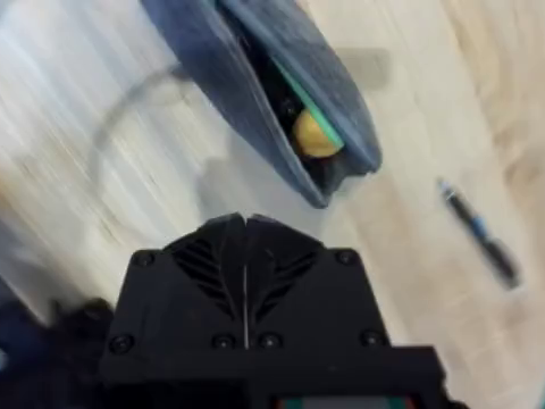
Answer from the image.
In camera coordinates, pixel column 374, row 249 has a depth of four hundred five millimetres.
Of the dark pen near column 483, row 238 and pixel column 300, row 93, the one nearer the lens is pixel column 300, row 93.
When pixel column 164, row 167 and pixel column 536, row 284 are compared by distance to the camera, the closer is pixel column 164, row 167.
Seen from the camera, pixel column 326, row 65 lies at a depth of two hundred sixty-six millimetres.
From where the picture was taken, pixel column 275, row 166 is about three hundred seventeen millimetres away.
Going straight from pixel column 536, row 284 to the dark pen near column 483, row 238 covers eighty-eight millimetres.
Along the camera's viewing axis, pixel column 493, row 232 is four hundred twelve millimetres out.
